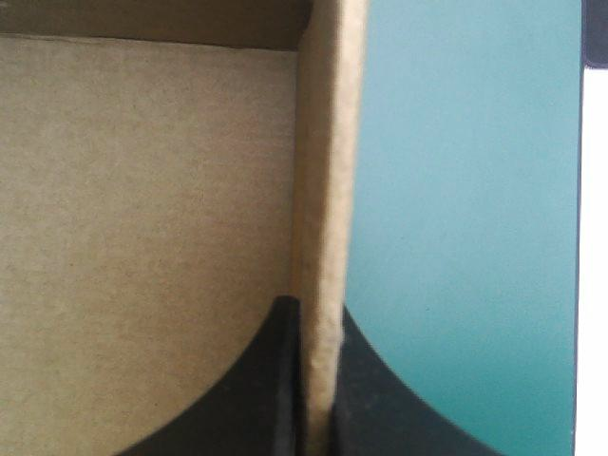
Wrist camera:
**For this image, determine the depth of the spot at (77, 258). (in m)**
Somewhere near 0.17 metres.

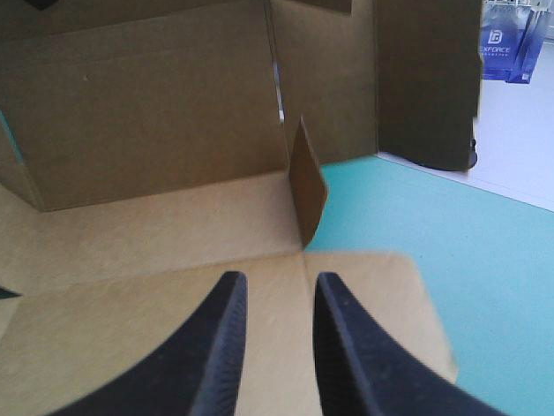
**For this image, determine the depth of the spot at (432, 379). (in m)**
Somewhere near 0.07 metres.

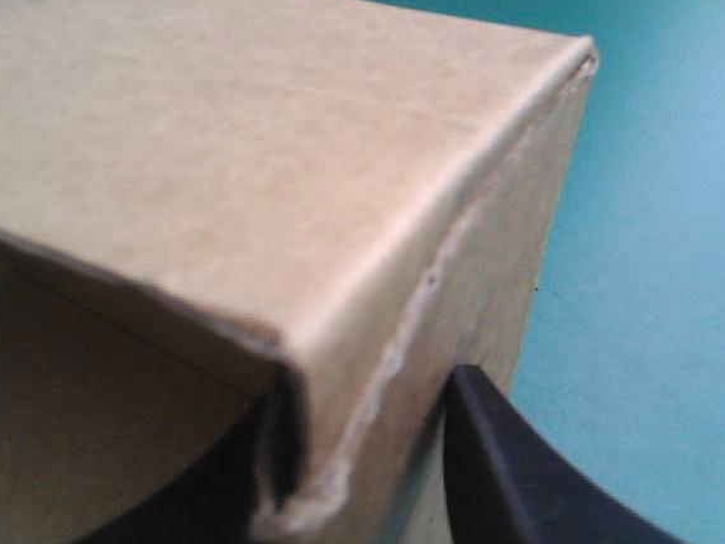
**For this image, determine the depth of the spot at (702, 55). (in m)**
Somewhere near 0.39 metres.

